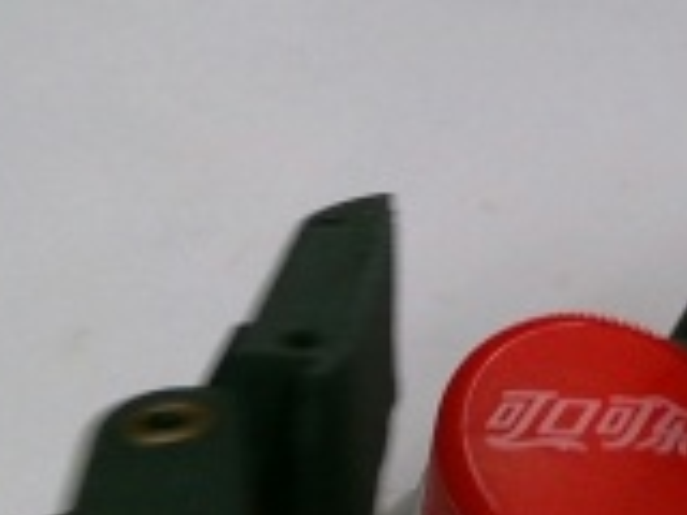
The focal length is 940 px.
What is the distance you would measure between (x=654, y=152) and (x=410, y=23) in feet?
0.419

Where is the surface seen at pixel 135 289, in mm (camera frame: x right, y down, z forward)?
(-70, 11, 338)

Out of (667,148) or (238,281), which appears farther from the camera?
(667,148)

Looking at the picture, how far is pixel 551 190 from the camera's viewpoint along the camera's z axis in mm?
366

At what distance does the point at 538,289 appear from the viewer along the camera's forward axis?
336 millimetres

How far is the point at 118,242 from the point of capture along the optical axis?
35.0 centimetres

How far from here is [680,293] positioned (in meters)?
0.333

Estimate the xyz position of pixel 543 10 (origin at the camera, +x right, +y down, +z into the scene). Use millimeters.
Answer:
(96, -118, 437)

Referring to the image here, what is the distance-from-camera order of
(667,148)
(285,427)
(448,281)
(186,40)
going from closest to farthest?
(285,427)
(448,281)
(667,148)
(186,40)

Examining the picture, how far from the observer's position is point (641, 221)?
356 mm

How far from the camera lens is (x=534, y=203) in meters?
0.362

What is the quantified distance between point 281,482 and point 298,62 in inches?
13.52

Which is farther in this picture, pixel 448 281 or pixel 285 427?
pixel 448 281

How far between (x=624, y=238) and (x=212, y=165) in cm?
16.2

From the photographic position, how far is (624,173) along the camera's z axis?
0.371 m

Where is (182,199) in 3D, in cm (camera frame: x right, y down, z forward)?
(-5.8, -2.2, 36.3)

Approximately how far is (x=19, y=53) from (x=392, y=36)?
0.155 meters

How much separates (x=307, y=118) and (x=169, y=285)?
0.096 meters

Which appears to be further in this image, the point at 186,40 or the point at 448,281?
the point at 186,40

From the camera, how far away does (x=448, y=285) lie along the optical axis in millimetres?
337

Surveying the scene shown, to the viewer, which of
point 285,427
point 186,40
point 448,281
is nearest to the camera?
point 285,427

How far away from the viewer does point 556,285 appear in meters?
0.337

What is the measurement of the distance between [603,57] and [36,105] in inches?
9.48
